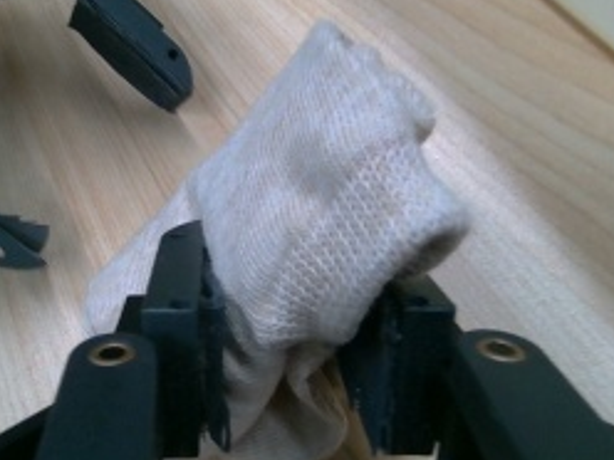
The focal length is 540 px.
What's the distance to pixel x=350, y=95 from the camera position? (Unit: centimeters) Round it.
Roughly 8 centimeters.

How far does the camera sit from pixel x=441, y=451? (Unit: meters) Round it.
Roughly 0.07 meters.

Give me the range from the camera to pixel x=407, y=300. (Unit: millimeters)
Roughly 73 millimeters.

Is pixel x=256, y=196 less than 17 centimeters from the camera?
Yes.

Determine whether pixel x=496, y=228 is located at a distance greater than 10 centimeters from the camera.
Yes.

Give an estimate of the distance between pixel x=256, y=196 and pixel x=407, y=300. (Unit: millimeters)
Roughly 27 millimeters.

